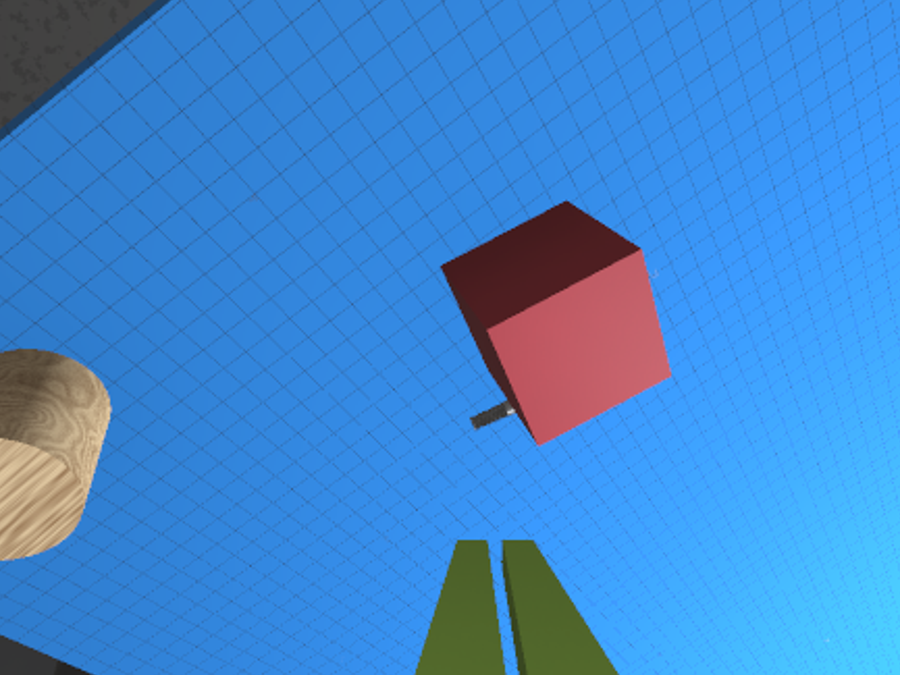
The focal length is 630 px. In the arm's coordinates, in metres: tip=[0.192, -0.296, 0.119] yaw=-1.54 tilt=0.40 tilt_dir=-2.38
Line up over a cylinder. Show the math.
Cylinder: pixel (7, 457)
Where the gripper would land: (387, 318)
Gap right in the picture: about -0.102 m
Gap up in the picture: about -0.002 m
Picture right, in the arm's axes = (cos(yaw), sin(yaw)) = (cos(-1.54), sin(-1.54)) = (0.031, -1.000)
Picture up, in the arm's axes = (-sin(yaw), cos(yaw)) = (1.000, 0.031)
Move = gap right * picture right + gap up * picture up = -0.102 * (0.031, -1.000) + (-0.002) * (1.000, 0.031) = (-0.005, 0.102) m
Goal = tip + move = (0.192, -0.296) + (-0.005, 0.102) = (0.187, -0.194) m
Distance to move = sqrt((-0.005)^2 + 0.102^2) = 0.102 m
Lined up to begin with (within 0.02 m)? 0.102 >= 0.02, so no
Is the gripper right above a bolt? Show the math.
Bolt: pixel (491, 414)
Where the gripper would land: (387, 318)
Gap right in the picture: about 0.037 m
Gap up in the picture: about -0.041 m
Picture right, in the arm's axes = (cos(yaw), sin(yaw)) = (cos(-1.54), sin(-1.54)) = (0.031, -1.000)
Picture up, in the arm's axes = (-sin(yaw), cos(yaw)) = (1.000, 0.031)
Move = gap right * picture right + gap up * picture up = 0.037 * (0.031, -1.000) + (-0.041) * (1.000, 0.031) = (-0.040, -0.038) m
Goal = tip + move = (0.192, -0.296) + (-0.040, -0.038) = (0.152, -0.334) m
Distance to move = sqrt((-0.040)^2 + (-0.038)^2) = 0.055 m
Lined up (within 0.02 m)? 0.055 >= 0.02, so no
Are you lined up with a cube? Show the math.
Cube: pixel (562, 318)
Where the gripper would land: (387, 318)
Gap right in the picture: about 0.041 m
Gap up in the picture: about 0.018 m
Picture right, in the arm's axes = (cos(yaw), sin(yaw)) = (cos(-1.54), sin(-1.54)) = (0.031, -1.000)
Picture up, in the arm's axes = (-sin(yaw), cos(yaw)) = (1.000, 0.031)
Move = gap right * picture right + gap up * picture up = 0.041 * (0.031, -1.000) + 0.018 * (1.000, 0.031) = (0.019, -0.040) m
Goal = tip + move = (0.192, -0.296) + (0.019, -0.040) = (0.211, -0.336) m
Distance to move = sqrt(0.019^2 + (-0.040)^2) = 0.044 m
Lined up (within 0.02 m)? 0.044 >= 0.02, so no
